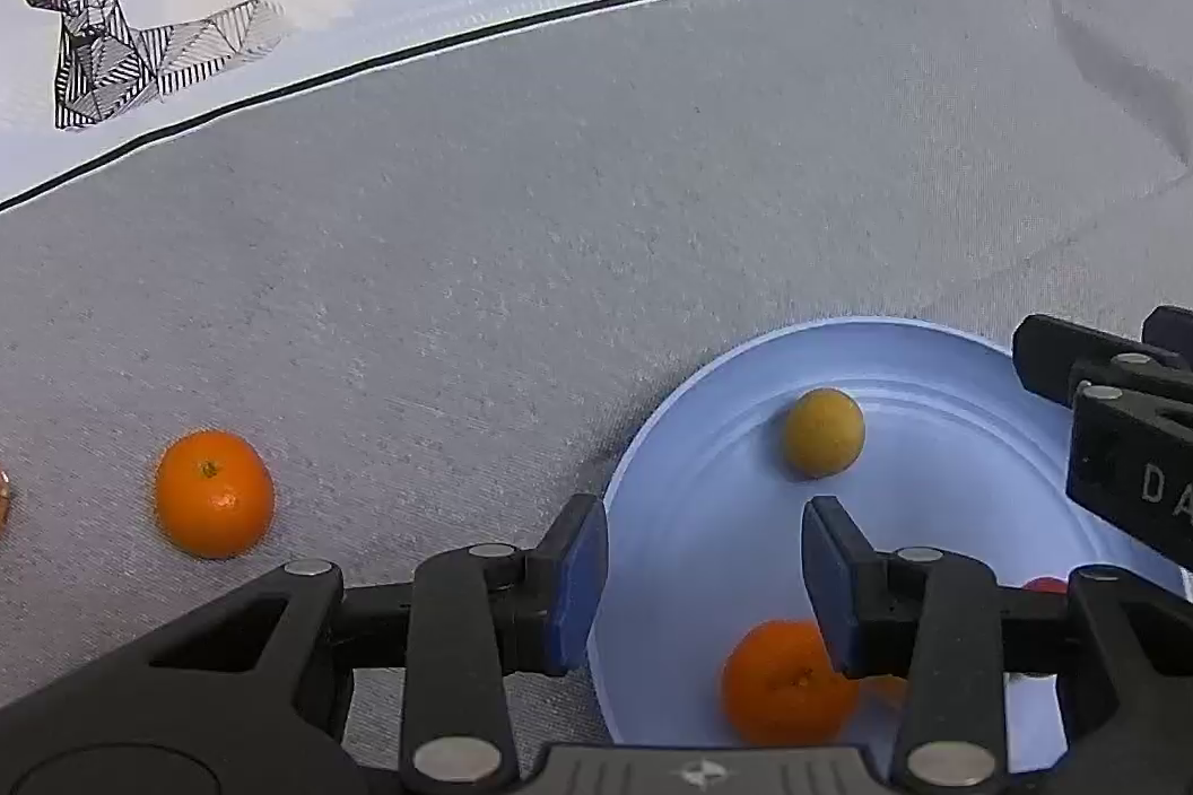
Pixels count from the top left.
Q1. Which way should I push the small yellow fruit at (823, 431) to get it farther from the orange at (214, 492): left or right, from the camera's view?
A1. Right

Q2. Claim one: the small yellow fruit at (823, 431) sits left of the orange at (214, 492). Claim two: the small yellow fruit at (823, 431) sits right of the orange at (214, 492). Which claim is false, the first claim or the second claim?
A2. The first claim

Q3. For a grab at the centre of this view, which way would the grab be too far relative to the light blue plate at (960, 466), left or right?
A3. Left

Q4. Scanning this image right to left, as in Arabic, would you reach the light blue plate at (960, 466) before or after the centre?
A4. Before

